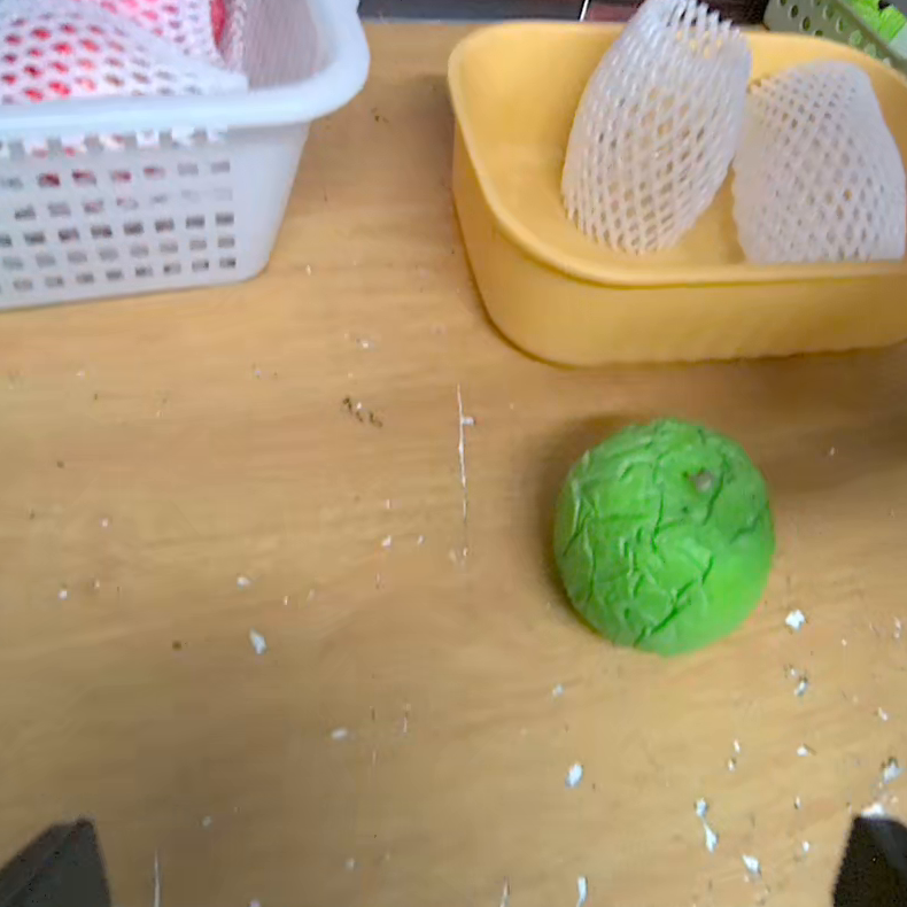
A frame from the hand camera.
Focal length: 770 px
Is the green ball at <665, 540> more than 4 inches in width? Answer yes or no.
No.
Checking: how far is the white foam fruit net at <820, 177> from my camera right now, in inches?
~13.5 inches.
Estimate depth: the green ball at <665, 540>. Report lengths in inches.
~8.9 inches.
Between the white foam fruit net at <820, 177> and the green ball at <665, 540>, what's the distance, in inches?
~8.0 inches.
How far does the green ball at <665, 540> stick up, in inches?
~2.3 inches.
